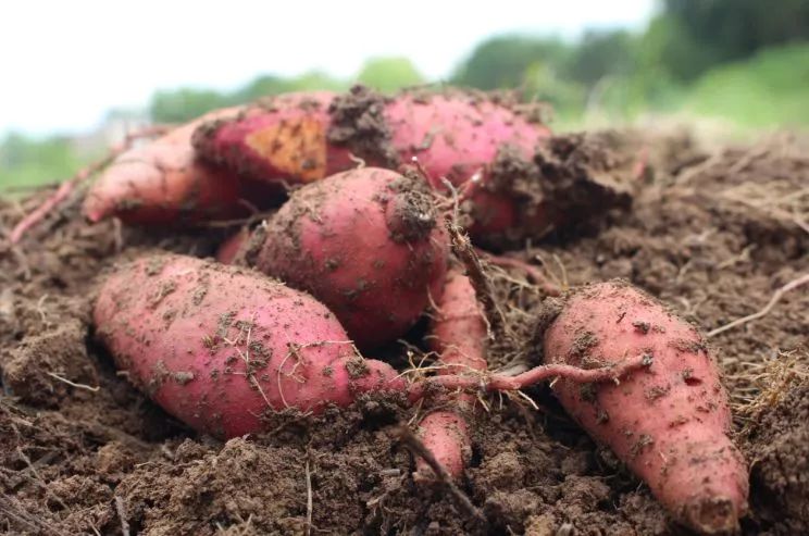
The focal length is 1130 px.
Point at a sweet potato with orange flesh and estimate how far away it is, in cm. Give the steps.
Location: (386, 142)
Edge pixels: (203, 126), (530, 159)
Span in the image = sqrt((530 - 203)^2 + (159 - 126)^2) = 329 px
Physical span ≈ 16.4 cm
Distance from the camera = focal length * physical span / span in the image = 1130 * 16.4 / 329 = 56.3 cm
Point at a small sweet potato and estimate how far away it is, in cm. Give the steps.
Location: (228, 344)
Edge pixels: (96, 307), (402, 389)
Span in the image = sqrt((402 - 96)^2 + (389 - 307)^2) = 317 px
Physical span ≈ 14.0 cm
Distance from the camera = focal length * physical span / span in the image = 1130 * 14.0 / 317 = 49.9 cm
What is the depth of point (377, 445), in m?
0.48
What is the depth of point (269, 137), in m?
0.56
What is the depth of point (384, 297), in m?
0.51
